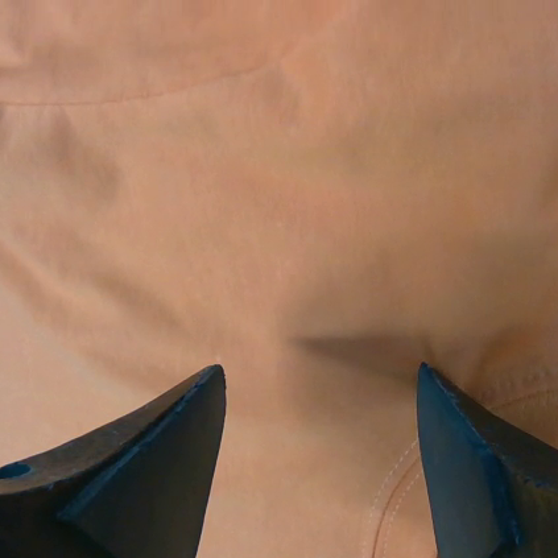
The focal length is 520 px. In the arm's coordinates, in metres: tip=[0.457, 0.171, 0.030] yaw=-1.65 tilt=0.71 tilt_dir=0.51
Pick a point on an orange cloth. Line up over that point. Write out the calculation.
Orange cloth: pixel (317, 197)
Where the gripper would land: (337, 363)
Error right in the image ≈ -0.006 m
Error up in the image ≈ 0.050 m
Image right, in the arm's axes = (cos(yaw), sin(yaw)) = (cos(-1.65), sin(-1.65)) = (-0.079, -0.997)
Image up, in the arm's axes = (-sin(yaw), cos(yaw)) = (0.997, -0.079)
Move = error right × image right + error up × image up = -0.006 × (-0.079, -0.997) + 0.050 × (0.997, -0.079) = (0.050, 0.002) m
Target = tip + move = (0.457, 0.171) + (0.050, 0.002) = (0.507, 0.173) m
Distance to move = √(0.050² + 0.002²) = 0.050 m
Lined up to begin with (within 0.02 m)? 0.050 ≥ 0.02, so no
